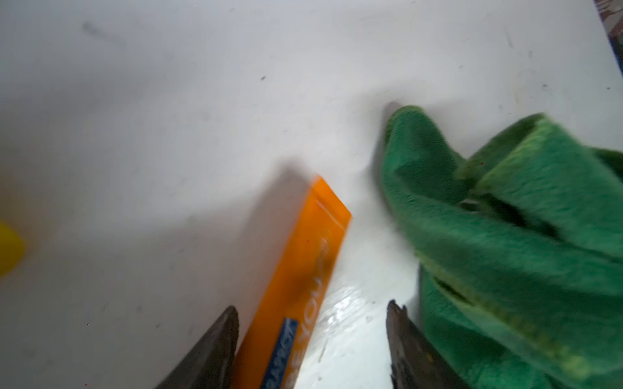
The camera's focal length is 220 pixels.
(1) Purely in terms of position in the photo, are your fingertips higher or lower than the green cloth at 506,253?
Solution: lower
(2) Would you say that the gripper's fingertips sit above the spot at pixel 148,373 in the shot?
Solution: yes
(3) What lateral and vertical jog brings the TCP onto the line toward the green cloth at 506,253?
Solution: right by 7.7 centimeters / up by 2.9 centimeters
